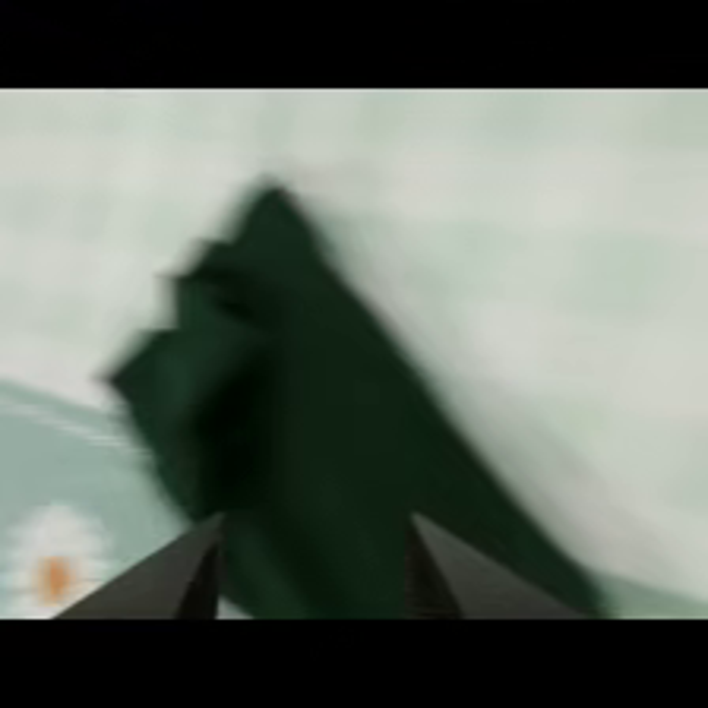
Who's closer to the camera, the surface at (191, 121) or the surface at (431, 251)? The surface at (431, 251).
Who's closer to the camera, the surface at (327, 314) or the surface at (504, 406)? The surface at (504, 406).
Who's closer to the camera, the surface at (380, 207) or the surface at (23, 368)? The surface at (380, 207).
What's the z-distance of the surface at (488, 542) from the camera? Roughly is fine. Around 37 cm.
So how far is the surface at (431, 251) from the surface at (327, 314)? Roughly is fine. Around 7 cm.
